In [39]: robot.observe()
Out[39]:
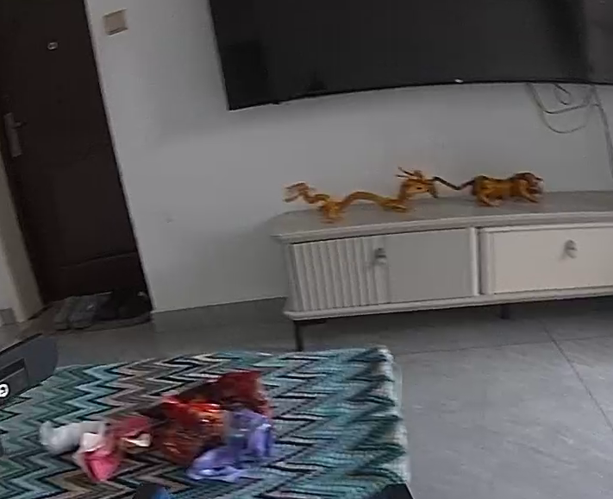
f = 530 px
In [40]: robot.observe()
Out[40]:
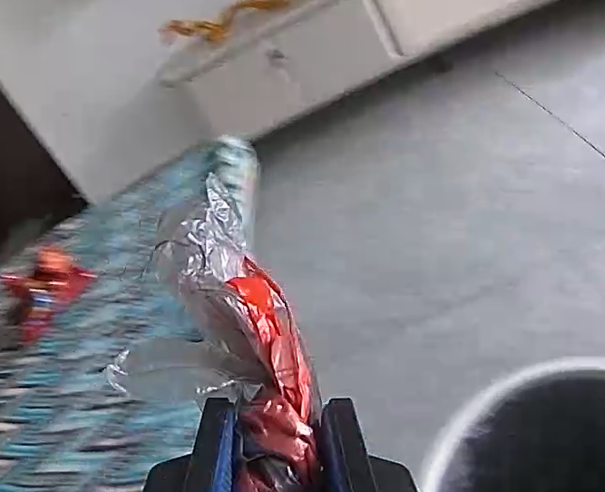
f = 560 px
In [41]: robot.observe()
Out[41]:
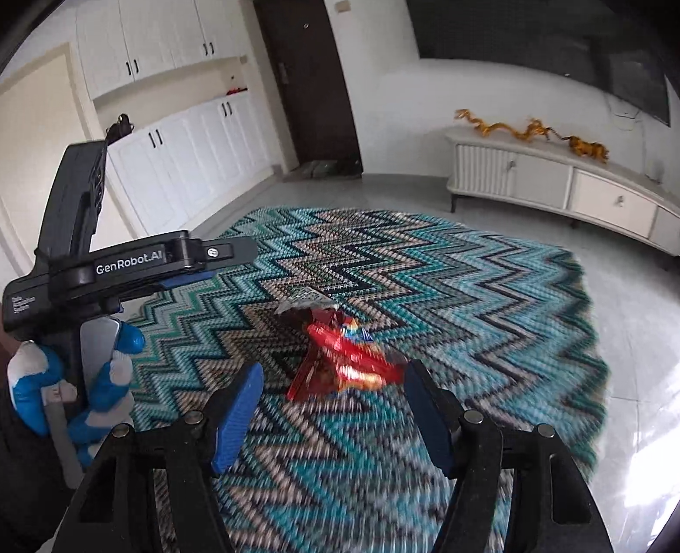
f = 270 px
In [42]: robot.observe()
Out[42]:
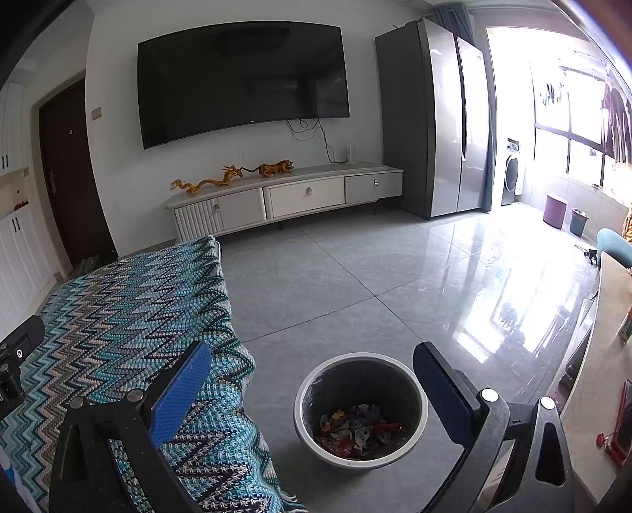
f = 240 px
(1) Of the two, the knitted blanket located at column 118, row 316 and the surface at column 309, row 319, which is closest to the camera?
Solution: The nearer one is the knitted blanket located at column 118, row 316.
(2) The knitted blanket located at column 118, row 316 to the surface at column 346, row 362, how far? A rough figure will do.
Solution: About 45 cm apart.
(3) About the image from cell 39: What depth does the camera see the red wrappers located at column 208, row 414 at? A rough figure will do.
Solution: 52 cm from the camera.
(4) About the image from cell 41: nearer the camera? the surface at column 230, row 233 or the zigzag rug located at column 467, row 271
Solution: Looks like the zigzag rug located at column 467, row 271.
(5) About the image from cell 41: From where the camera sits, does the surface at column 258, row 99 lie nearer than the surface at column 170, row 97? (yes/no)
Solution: no
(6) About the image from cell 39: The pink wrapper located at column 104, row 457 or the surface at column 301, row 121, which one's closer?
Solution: That would be the pink wrapper located at column 104, row 457.
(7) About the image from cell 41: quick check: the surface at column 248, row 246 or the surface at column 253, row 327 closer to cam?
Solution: That would be the surface at column 248, row 246.
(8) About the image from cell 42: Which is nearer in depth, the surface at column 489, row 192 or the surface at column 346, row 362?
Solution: The surface at column 346, row 362 is nearer the lens.
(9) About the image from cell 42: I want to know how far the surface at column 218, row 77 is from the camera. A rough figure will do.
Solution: Somewhere near 115 cm.
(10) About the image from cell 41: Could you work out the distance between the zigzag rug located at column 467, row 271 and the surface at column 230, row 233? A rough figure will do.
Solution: Around 40 cm, point to point.
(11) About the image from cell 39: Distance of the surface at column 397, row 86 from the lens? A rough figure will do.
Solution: I'd estimate 175 cm.
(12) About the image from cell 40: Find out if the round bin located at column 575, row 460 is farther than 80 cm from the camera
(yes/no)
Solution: no
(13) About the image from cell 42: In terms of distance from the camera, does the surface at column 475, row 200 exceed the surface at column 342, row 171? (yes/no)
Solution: yes
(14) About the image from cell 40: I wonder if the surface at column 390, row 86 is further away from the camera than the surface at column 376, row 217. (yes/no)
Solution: yes
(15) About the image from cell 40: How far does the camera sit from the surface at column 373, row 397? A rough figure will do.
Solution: Roughly 88 cm from the viewpoint.
